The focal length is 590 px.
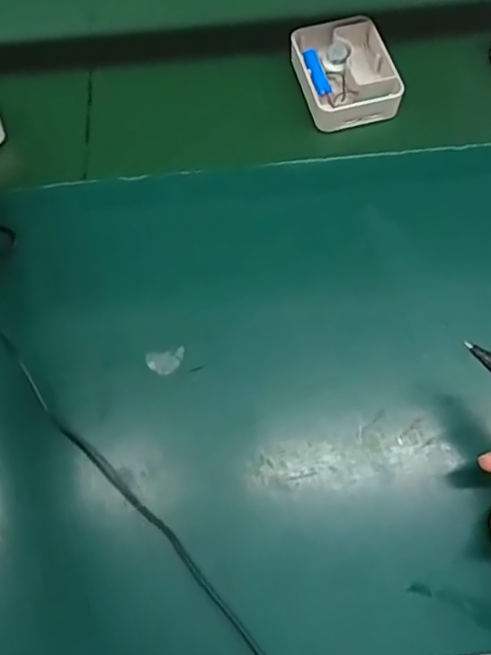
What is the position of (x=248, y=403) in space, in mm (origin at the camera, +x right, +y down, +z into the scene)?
(4, 71, 608)

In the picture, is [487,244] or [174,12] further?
[174,12]

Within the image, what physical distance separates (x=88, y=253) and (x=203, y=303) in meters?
0.131

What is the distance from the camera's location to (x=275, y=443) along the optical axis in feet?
1.967

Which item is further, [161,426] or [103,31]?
[103,31]

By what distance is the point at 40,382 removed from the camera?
1.864 feet

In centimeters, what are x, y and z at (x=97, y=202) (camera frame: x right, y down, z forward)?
(-15.7, -13.3, 61.5)

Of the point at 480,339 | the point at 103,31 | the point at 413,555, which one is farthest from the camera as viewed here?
the point at 103,31

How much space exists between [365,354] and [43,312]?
1.055ft

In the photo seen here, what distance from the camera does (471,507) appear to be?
502mm

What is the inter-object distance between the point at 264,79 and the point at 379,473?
1.853 ft

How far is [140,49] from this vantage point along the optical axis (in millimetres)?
787

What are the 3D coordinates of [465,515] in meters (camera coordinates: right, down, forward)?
(0.175, 0.146, 0.500)

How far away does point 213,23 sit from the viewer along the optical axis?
0.789 metres

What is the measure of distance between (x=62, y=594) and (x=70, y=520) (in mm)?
56

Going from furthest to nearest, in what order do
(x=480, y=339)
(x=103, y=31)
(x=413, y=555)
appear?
(x=103, y=31), (x=480, y=339), (x=413, y=555)

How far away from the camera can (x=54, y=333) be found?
1.932ft

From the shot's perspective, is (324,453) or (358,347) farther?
(358,347)

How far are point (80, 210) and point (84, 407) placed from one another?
0.654 ft

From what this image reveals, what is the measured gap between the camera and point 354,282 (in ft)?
1.994

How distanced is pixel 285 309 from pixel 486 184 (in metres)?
0.243

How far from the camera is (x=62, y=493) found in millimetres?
580

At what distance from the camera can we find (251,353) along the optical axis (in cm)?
61.8
